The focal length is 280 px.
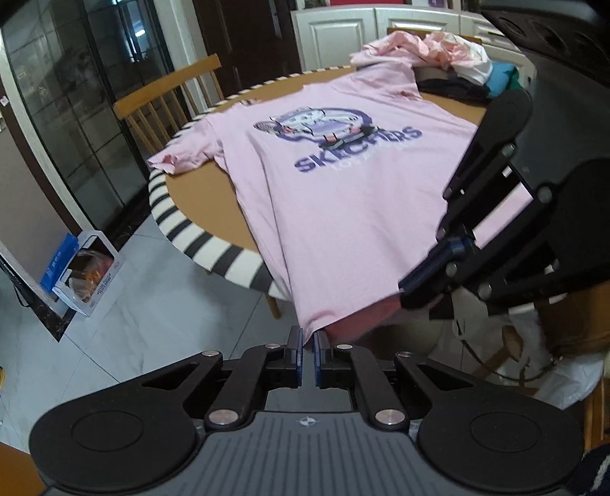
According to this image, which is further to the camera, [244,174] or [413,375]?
[244,174]

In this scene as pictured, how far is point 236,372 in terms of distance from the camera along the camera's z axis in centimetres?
8.1

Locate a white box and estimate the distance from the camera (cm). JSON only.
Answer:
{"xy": [88, 275], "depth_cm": 120.4}

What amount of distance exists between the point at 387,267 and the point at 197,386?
166 millimetres

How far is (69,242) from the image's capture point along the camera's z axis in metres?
1.156

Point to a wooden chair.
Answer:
(168, 103)

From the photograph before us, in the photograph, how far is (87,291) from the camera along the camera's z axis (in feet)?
3.884

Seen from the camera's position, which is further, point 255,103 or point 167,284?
point 167,284

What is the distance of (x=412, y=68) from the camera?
48.0 centimetres

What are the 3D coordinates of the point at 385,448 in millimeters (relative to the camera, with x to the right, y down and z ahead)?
(15, 37, 48)

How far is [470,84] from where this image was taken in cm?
40.7

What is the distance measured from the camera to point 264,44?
5.646ft

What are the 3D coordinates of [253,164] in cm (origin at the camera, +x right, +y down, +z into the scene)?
(-7.2, -12.5, 34.0)

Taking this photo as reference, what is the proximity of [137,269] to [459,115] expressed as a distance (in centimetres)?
156.6

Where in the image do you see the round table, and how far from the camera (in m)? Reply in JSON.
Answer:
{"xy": [198, 198], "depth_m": 0.315}

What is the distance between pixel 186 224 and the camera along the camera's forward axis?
280 millimetres

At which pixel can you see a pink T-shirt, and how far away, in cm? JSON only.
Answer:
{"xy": [343, 198], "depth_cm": 26.7}

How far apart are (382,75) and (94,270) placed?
62.77 inches

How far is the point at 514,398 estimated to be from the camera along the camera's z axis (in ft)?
0.185

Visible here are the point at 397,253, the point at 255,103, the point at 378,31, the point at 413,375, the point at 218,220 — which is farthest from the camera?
the point at 378,31

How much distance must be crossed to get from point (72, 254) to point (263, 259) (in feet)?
5.142
